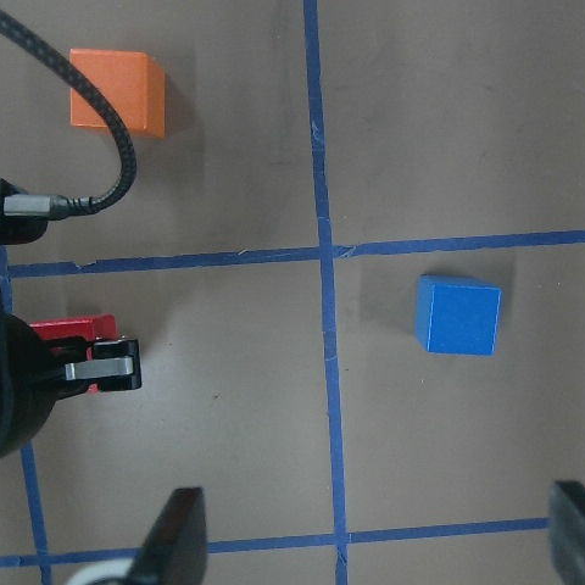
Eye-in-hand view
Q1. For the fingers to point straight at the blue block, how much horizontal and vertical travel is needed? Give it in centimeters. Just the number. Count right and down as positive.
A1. (7.4, -2.4)

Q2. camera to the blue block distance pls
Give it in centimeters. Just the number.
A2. 39.1

